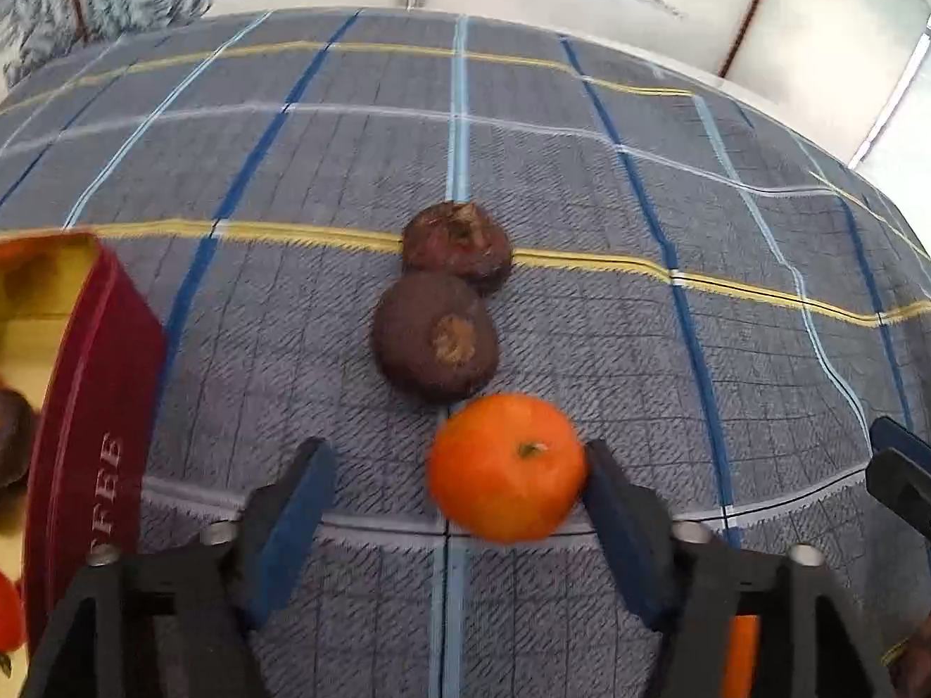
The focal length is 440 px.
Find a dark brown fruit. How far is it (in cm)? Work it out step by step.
Position in the image: (433, 330)
Opposite edges: (434, 272), (434, 402)
Size in pixels = 402 − 272 = 130 px
Real size ≈ 3.8 cm
Depth = focal length × real size / size in pixels = 440 × 3.8 / 130 = 12.9 cm
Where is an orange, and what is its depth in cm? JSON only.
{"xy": [507, 470], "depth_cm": 9.6}
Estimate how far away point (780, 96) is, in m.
0.511
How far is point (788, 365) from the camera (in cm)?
16.8
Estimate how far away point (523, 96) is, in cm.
26.0
